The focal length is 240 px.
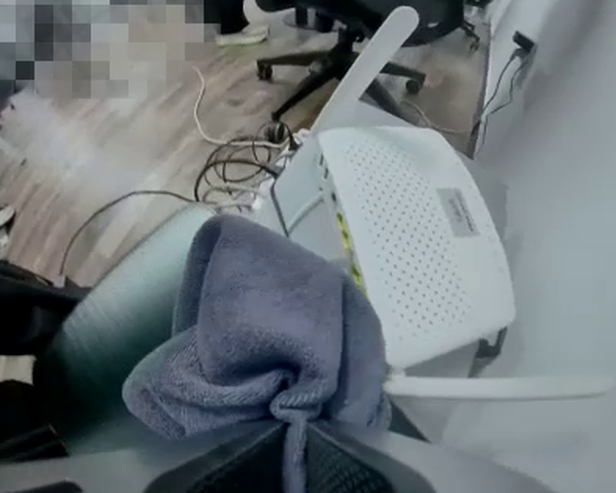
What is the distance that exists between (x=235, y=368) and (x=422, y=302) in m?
0.112

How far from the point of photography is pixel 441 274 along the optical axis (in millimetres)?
139

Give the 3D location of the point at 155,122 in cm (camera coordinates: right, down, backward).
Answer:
(-58.0, -51.4, -81.6)

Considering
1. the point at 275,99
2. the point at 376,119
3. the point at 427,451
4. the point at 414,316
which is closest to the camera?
the point at 427,451

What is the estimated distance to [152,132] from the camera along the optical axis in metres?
0.790

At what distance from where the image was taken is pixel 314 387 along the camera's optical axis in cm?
8.2

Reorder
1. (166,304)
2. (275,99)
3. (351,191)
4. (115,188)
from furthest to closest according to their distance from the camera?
(275,99) > (115,188) > (351,191) > (166,304)

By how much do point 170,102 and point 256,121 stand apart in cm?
43.7

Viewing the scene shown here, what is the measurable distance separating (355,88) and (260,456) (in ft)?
0.741

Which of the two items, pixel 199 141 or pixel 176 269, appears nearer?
pixel 176 269

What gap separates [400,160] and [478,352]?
7.33 inches

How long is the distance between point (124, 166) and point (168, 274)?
88.7cm

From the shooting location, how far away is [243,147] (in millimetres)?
740

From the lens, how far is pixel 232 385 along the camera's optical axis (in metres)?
0.083

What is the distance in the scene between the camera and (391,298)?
0.133 meters

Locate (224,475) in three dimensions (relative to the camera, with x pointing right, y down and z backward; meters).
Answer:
(-0.025, 0.067, -0.047)

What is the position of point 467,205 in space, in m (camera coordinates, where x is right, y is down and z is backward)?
(0.118, -0.035, -0.162)

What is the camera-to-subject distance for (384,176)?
0.164 metres

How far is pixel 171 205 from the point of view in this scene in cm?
64.2

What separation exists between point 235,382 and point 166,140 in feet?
3.096

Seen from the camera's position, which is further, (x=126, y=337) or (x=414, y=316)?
(x=414, y=316)

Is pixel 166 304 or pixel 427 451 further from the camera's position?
pixel 166 304

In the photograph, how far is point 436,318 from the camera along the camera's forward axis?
129mm
